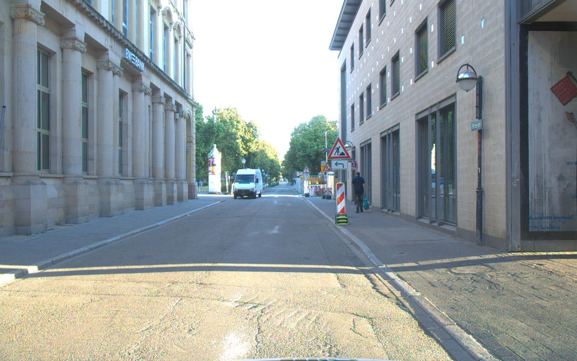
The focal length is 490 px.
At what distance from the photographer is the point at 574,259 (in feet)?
27.2

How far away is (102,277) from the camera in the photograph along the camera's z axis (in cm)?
812

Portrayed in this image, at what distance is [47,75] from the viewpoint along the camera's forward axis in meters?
16.0

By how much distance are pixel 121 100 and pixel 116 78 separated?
310 centimetres

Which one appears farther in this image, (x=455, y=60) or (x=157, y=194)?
(x=157, y=194)

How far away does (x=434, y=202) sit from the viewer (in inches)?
620

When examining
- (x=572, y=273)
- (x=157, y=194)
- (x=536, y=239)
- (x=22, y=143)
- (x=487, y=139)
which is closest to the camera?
(x=572, y=273)

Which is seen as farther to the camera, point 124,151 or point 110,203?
point 124,151

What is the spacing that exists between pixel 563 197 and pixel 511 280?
10.6 ft

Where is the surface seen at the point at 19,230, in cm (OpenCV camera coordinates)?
(-737, 136, 1308)

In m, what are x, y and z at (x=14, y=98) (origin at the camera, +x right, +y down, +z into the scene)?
(-7.59, -2.05, 13.24)

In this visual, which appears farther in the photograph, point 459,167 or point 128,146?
point 128,146

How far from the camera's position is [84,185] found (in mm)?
16626

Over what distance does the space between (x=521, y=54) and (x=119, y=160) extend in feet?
60.6

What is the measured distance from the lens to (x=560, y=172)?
9.30 m

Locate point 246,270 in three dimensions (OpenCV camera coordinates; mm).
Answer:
(-797, 1527, 8368)

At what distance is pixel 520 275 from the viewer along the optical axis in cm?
729

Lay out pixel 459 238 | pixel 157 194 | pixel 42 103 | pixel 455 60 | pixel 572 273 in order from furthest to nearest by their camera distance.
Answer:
1. pixel 157 194
2. pixel 42 103
3. pixel 455 60
4. pixel 459 238
5. pixel 572 273

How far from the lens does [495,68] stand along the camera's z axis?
9937 mm

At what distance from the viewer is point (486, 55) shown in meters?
10.4

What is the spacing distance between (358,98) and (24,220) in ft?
64.9

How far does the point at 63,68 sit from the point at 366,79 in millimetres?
15043

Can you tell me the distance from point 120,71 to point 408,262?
1581 cm
